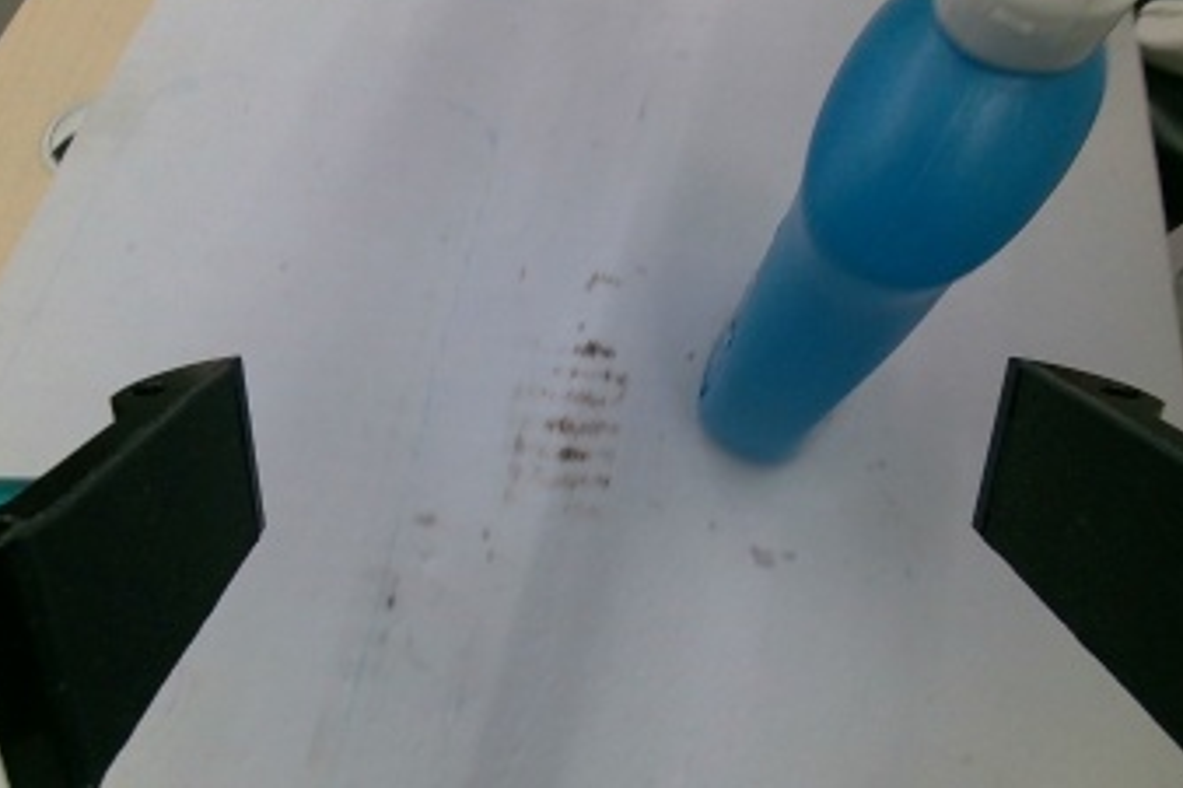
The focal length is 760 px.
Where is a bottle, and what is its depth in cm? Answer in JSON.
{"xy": [967, 85], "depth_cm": 14.6}
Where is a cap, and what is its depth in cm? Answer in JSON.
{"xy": [1030, 1], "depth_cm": 13.2}
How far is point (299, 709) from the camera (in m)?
0.263
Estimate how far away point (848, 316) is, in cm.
18.6
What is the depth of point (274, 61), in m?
0.382
